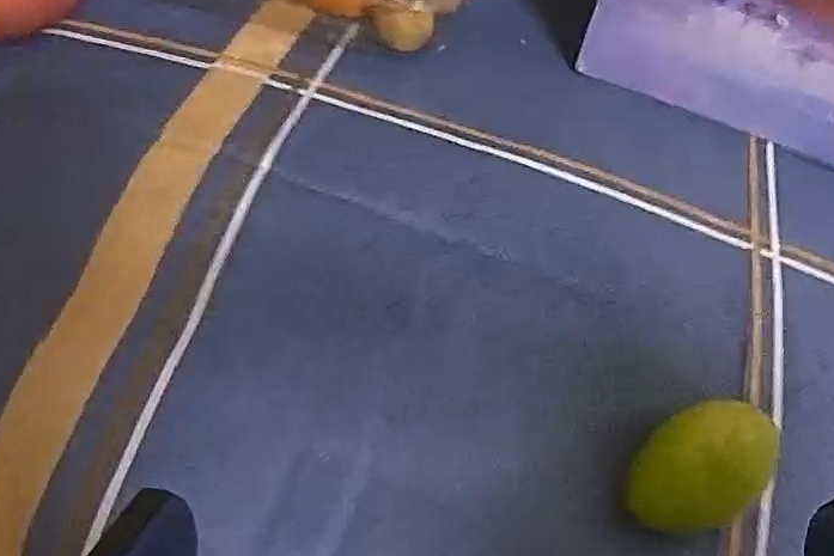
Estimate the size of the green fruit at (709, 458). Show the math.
Real span ≈ 4.7 cm
Endpoints: (660, 530), (748, 404)
Apparent span = sqrt((748 - 660)^2 + (530 - 404)^2) = 154 px
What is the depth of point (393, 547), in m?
0.202
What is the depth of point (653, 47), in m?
0.308
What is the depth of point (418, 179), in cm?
27.1
